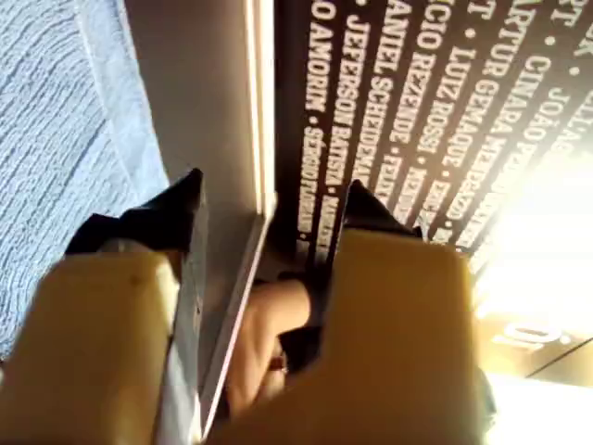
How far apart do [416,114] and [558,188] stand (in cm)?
26.4

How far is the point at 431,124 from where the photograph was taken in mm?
700

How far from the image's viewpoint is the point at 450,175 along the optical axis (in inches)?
30.78

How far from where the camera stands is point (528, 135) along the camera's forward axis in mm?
673

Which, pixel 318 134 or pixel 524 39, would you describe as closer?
pixel 524 39

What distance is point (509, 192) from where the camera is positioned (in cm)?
77.9

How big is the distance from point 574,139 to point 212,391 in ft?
2.07

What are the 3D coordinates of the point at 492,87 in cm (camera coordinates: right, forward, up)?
(27.4, 62.1, 18.3)

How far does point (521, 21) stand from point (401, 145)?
0.25 metres

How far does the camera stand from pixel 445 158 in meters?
0.75

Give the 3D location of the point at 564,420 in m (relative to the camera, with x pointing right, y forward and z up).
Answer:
(0.719, 1.211, -0.482)

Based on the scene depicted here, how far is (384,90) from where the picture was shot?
2.186 ft

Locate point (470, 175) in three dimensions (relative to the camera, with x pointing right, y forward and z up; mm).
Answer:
(304, 771, 86)

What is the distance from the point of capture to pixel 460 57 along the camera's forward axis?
59.7 centimetres

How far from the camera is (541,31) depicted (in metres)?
0.55

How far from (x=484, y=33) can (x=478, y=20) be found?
1.9 cm

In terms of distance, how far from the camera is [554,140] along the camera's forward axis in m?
0.67

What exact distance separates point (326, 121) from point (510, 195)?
1.066 ft

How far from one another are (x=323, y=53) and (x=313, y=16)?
5.6cm
